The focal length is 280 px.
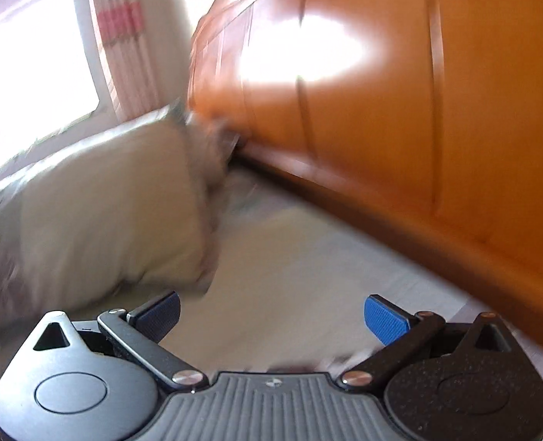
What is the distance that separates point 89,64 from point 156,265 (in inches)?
85.79

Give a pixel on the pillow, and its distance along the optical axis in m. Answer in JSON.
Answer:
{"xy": [102, 210], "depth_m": 0.385}

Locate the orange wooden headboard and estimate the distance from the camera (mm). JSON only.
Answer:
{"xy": [398, 99], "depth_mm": 267}

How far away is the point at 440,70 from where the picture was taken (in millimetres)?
205

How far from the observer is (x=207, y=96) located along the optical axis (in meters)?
0.983

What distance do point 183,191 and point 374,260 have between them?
12.66 inches

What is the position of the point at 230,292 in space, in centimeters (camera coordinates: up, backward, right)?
(-9.3, -36.5, -5.4)

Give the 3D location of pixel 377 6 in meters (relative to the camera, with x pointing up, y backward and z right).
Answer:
(0.238, -0.238, 0.117)

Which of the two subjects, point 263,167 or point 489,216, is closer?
point 489,216

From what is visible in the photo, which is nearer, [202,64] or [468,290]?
[468,290]

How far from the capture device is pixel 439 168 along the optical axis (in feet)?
0.817

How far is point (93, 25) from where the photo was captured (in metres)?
1.509

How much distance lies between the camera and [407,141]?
278 millimetres

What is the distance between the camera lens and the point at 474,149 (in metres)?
0.203

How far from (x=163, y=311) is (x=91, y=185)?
0.392 meters

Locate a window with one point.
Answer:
(32, 71)

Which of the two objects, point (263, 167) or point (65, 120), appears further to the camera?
point (65, 120)

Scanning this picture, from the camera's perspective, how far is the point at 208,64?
90.6cm

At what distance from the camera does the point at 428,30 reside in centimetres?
19.8

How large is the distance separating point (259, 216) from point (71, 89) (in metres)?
2.247
